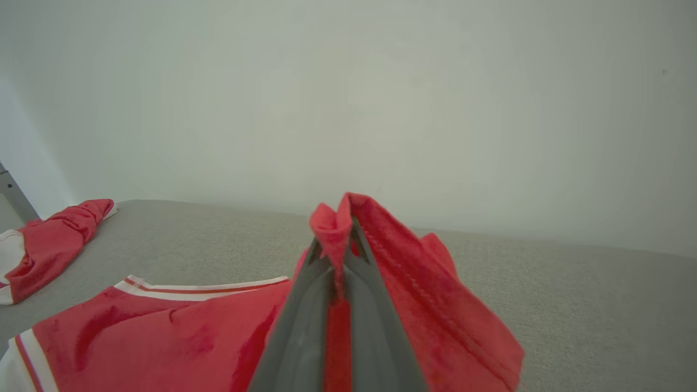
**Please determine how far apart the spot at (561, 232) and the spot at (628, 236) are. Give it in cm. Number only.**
10.2

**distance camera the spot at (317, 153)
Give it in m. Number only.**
0.537

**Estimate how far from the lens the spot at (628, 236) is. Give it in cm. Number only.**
43.0

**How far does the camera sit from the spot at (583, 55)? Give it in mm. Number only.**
344

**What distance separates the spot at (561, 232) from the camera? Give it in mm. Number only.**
462

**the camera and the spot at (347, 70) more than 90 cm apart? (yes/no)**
No.

